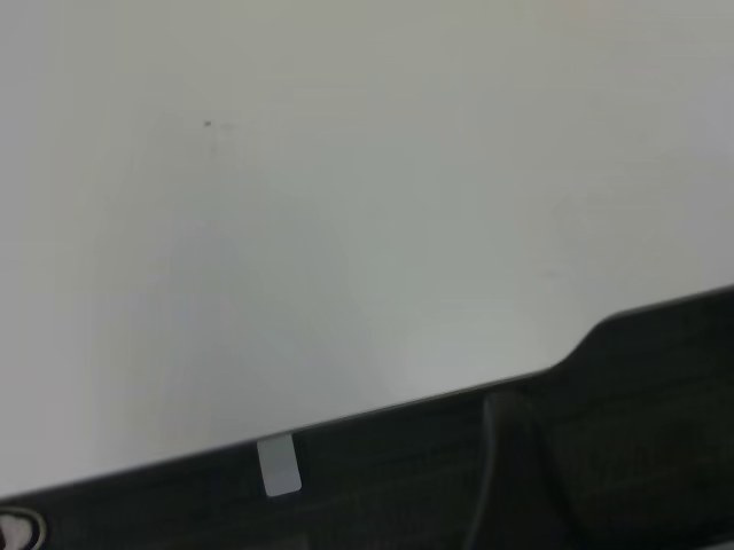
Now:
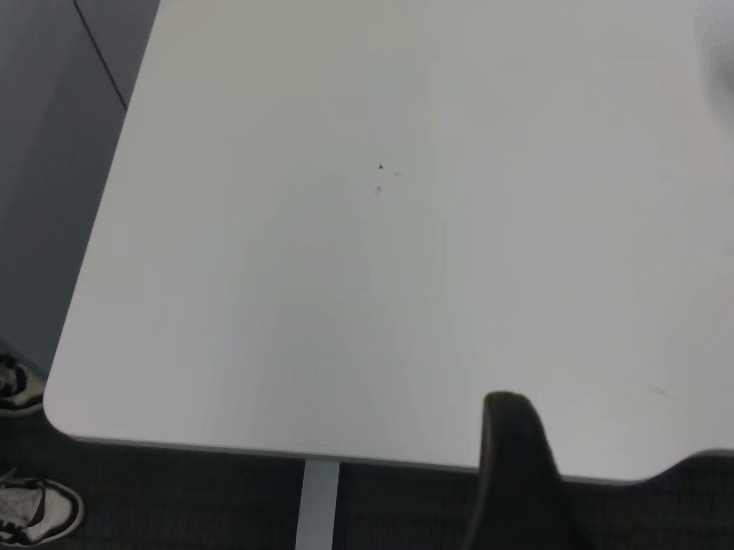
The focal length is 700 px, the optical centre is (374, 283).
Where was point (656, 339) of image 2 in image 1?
[533, 224]
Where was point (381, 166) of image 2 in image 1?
[210, 123]
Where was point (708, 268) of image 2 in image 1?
[564, 137]
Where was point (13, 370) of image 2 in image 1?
out of view
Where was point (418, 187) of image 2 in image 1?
[258, 134]
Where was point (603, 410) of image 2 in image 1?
[501, 310]
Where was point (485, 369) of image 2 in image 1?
[380, 305]
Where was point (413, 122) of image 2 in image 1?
[231, 62]
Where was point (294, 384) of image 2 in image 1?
[192, 382]
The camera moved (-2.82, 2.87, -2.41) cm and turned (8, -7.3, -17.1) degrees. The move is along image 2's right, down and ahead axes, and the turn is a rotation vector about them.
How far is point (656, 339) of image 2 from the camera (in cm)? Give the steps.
Match in image 1: (533, 224)
Lens distortion: small
With the camera's turn undone = (533, 224) rotated by (-8, 7.3, 17.1) degrees = (626, 385)
Disparity in y = 385 - 339 = 46 px
Pixels from centre = 385 - 283 = 102 px
Depth = (focal length * move down - pixels from centre * move ahead) / disparity = (700 * 2.87 - 102 * (-2.41)) / 46 = (2009 - (-245.82)) / 46 = 2254.82 / 46 = 49.0 cm
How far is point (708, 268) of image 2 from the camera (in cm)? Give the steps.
Match in image 1: (564, 137)
Lens distortion: small
With the camera's turn undone = (564, 137) rotated by (-8, 7.3, 17.1) degrees = (681, 308)
Disparity in y = 308 - 268 = 40 px
Pixels from centre = 308 - 283 = 25 px
Depth = (focal length * move down - pixels from centre * move ahead) / disparity = (700 * 2.87 - 25 * (-2.41)) / 40 = (2009 - (-60.25)) / 40 = 2069.25 / 40 = 51.7 cm
